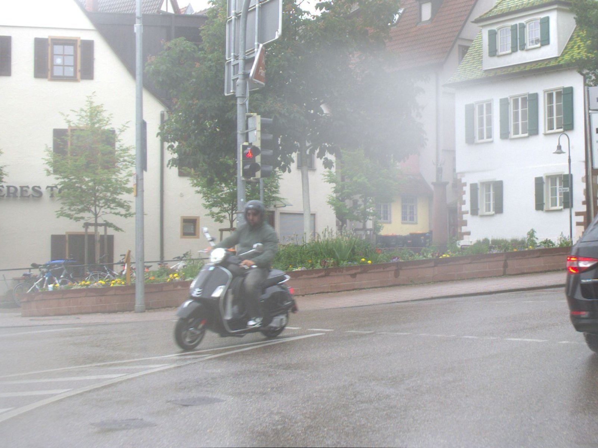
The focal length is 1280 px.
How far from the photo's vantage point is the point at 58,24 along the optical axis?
40086 millimetres

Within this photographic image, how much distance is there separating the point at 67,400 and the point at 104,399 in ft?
0.94

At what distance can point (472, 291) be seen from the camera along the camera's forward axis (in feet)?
71.8

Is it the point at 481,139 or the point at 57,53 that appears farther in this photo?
the point at 481,139

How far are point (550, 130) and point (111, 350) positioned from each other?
38083 millimetres

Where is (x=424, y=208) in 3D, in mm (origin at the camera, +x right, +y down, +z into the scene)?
(6039, -719, 61827)

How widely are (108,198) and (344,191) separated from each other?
1433cm

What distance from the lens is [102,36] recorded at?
40.5 metres

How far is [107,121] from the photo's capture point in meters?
37.8

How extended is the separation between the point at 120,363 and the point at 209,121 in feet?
46.8

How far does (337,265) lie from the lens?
25.3m

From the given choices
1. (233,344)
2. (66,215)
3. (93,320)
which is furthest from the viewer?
(66,215)

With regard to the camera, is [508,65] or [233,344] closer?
[233,344]

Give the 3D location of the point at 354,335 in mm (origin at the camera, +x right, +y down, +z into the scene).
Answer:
(637, 1270, 14642)

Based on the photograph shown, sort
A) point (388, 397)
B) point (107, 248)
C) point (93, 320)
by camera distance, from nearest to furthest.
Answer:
point (388, 397)
point (93, 320)
point (107, 248)

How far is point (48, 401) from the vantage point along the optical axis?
9974 mm

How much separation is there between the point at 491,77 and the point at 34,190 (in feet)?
69.7

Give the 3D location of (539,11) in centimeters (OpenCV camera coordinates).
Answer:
(950, -839, 5074)

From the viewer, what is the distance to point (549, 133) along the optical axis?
165ft

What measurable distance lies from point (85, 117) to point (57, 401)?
3087 cm

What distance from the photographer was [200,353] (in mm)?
13422

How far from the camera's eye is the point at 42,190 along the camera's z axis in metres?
39.7

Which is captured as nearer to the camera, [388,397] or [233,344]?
[388,397]
